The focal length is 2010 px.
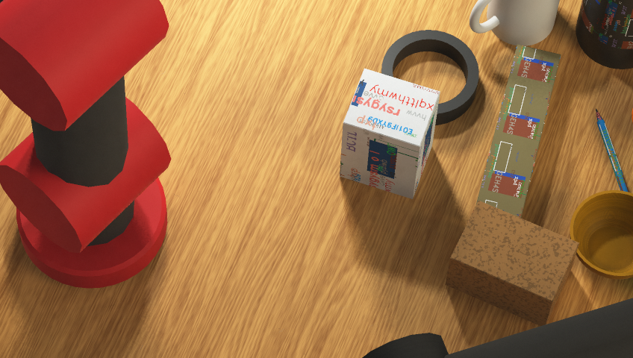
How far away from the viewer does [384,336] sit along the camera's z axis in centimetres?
191.4

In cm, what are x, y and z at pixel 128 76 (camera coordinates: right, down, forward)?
(-19.1, -10.4, 204.0)

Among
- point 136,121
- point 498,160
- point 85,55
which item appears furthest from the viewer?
point 498,160

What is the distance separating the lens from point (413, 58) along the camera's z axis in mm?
2057

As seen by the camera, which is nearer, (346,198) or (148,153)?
(148,153)

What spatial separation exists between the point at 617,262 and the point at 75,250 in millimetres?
523

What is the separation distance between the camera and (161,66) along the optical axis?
2.046 m

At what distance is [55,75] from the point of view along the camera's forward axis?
1.572 meters

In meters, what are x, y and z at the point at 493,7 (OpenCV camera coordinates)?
(0.179, -0.175, 2.042)

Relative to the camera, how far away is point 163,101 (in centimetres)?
202.7

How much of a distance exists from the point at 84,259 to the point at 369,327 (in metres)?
0.277

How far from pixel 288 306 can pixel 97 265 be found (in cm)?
18.6

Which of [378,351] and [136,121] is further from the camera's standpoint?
[136,121]

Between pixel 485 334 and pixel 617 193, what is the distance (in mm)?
189

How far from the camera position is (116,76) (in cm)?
162.5

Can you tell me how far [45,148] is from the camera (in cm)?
175.2

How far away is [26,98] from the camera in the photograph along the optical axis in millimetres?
1632
